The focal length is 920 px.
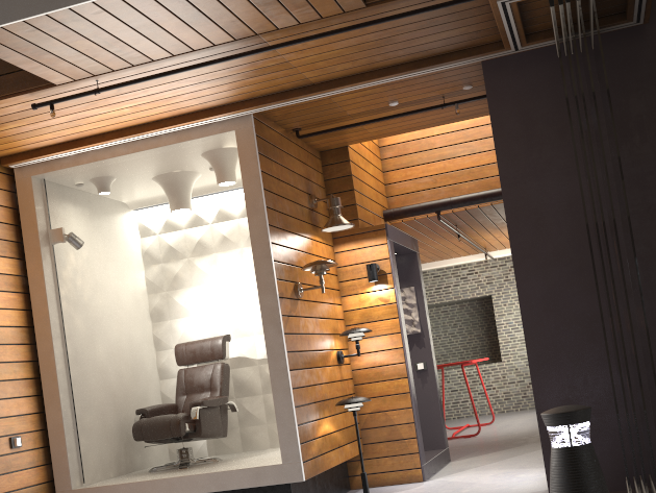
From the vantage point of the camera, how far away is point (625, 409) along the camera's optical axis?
4935 mm

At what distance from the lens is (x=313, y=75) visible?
6.37 metres

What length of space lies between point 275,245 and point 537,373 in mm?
2108

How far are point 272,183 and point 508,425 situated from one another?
700 centimetres

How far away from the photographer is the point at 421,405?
930cm

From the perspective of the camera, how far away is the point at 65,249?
7.59 meters

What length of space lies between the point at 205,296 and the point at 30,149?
7.23 ft

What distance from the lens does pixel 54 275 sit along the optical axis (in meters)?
7.36

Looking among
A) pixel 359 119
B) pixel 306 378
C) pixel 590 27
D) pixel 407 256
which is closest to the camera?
pixel 590 27

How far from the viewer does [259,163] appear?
683 cm

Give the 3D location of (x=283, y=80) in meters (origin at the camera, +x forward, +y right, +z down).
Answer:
(6.39, -0.30, -1.12)

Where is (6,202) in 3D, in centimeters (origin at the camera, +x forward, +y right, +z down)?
(727, -248, -33)

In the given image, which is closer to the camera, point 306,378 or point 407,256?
point 306,378

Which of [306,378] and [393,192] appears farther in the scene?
[393,192]

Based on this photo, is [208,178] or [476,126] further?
[476,126]

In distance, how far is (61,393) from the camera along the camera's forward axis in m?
7.13

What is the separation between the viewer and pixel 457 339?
1670 cm

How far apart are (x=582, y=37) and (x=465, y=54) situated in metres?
1.04

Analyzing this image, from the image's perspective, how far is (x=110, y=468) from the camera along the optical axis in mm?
7574

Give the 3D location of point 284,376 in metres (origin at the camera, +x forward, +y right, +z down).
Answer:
(6.59, -0.31, 0.94)

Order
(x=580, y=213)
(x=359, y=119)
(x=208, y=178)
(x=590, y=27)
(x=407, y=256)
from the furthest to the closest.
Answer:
(x=407, y=256) > (x=208, y=178) > (x=359, y=119) > (x=580, y=213) > (x=590, y=27)

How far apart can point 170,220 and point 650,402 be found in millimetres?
4751

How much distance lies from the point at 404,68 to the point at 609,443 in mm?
2885
